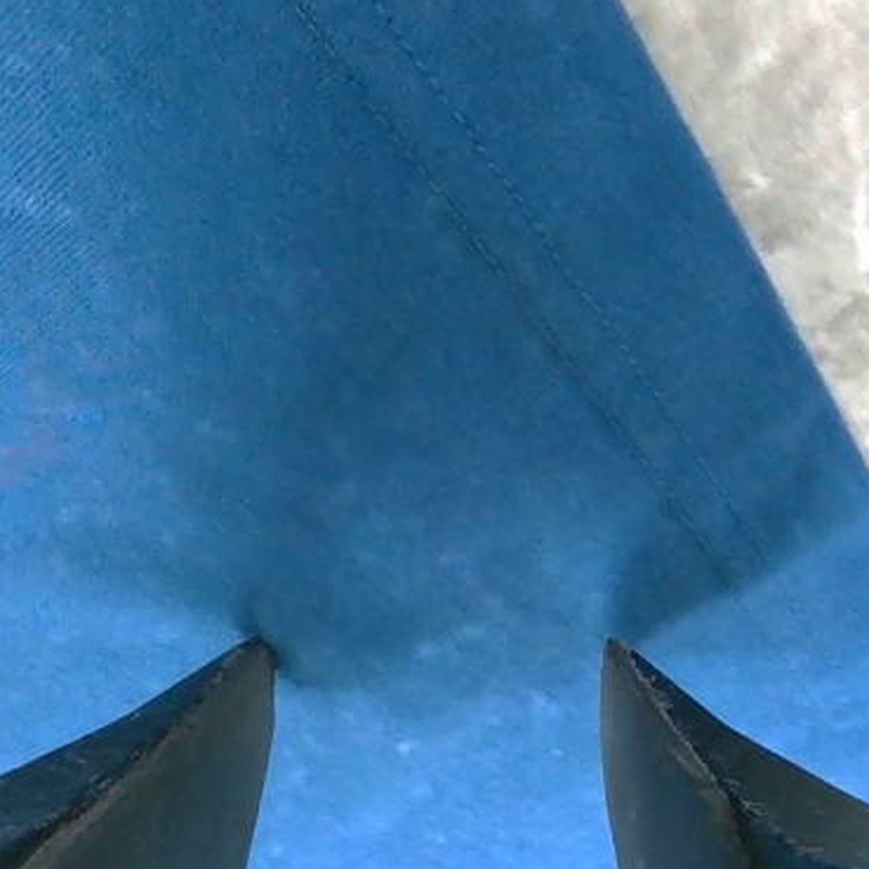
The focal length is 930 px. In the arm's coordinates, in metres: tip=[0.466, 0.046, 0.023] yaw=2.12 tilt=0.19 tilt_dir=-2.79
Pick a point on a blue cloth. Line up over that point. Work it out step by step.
Blue cloth: at (147, 330)
Spot straight below the gripper: (433, 645)
Error right in the picture ~ -0.034 m
Error up in the picture ~ 0.058 m
Picture right, in the arm's axes = (cos(yaw), sin(yaw)) = (cos(2.12), sin(2.12)) = (-0.522, 0.853)
Picture up, in the arm's axes = (-sin(yaw), cos(yaw)) = (-0.853, -0.522)
Move = error right * picture right + error up * picture up = -0.034 * (-0.522, 0.853) + 0.058 * (-0.853, -0.522) = (-0.032, -0.059) m
Target = tip + move = (0.466, 0.046) + (-0.032, -0.059) = (0.434, -0.013) m
Length of the move = sqrt((-0.032)**2 + (-0.059)**2) = 0.067 m
Lined up before the move (within 0.02 m)? 0.067 >= 0.02, so no
